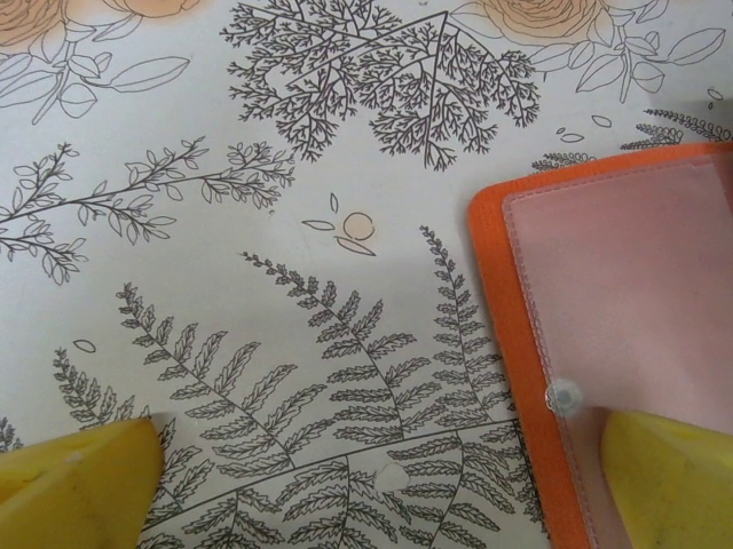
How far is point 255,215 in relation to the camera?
4.27 inches

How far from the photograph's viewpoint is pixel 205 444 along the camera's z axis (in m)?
0.097

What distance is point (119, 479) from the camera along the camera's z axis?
82 mm

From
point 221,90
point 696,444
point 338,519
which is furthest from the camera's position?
point 221,90

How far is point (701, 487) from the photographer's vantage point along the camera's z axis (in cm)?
6.6

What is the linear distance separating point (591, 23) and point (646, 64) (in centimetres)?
1.9

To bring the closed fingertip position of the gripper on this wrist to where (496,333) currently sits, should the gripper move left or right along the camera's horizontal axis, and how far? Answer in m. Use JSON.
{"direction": "right", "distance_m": 0.027}

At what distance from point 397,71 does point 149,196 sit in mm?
72

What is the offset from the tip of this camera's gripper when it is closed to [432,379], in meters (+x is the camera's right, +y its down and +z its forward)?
(0.012, -0.010, 0.009)

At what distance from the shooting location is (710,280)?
104mm

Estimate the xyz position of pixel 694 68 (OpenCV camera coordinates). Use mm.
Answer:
(91, -58, 124)

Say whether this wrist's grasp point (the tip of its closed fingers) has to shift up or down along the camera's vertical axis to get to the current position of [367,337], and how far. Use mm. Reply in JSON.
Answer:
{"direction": "up", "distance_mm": 20}

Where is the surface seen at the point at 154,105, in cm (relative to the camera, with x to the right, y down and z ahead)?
(-5.5, -4.3, 11.3)

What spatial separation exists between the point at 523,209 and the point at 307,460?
76 mm

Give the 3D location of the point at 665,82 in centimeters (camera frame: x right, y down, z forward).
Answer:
(8.2, -5.4, 12.3)

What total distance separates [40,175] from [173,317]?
0.162ft

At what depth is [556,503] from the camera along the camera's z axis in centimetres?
9.5

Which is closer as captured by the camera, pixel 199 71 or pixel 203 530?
pixel 203 530

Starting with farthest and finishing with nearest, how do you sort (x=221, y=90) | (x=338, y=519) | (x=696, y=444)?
(x=221, y=90)
(x=338, y=519)
(x=696, y=444)

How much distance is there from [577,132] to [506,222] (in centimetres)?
3.6

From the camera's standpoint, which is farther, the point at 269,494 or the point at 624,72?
the point at 624,72

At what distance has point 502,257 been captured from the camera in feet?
0.344

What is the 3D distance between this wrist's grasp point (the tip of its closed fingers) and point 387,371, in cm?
1.5

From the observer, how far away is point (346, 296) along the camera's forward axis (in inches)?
4.15

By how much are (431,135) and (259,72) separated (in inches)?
1.90

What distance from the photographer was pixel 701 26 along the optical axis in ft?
0.418

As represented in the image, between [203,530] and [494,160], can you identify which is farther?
[494,160]
